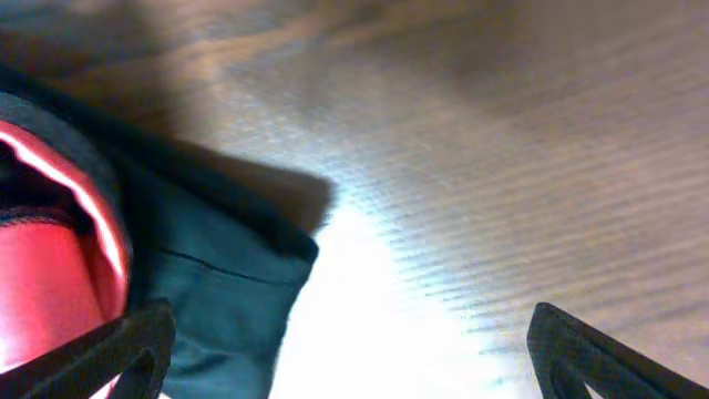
Report the distance the leggings at column 209, row 266 lies ahead of the fingertips along the gripper's heading. Answer in millimeters. 58 mm.
For alignment with the leggings at column 209, row 266, what lateral step should the arm take in millimeters? 62 mm left.
